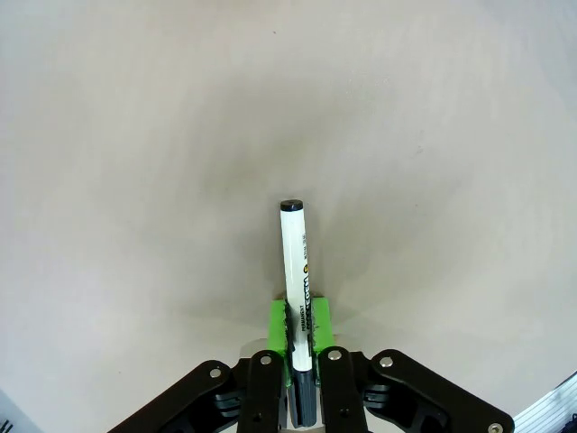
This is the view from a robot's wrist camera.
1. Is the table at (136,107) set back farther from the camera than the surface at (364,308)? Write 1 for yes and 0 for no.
0
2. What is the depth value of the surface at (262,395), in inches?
3.4 inches from the camera.
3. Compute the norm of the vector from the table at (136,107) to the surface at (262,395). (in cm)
roughly 12.8 centimetres
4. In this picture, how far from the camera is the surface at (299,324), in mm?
144 millimetres from the camera.
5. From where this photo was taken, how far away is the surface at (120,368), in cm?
Looks like 17.9 centimetres.
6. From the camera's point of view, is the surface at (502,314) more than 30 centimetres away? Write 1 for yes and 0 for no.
0
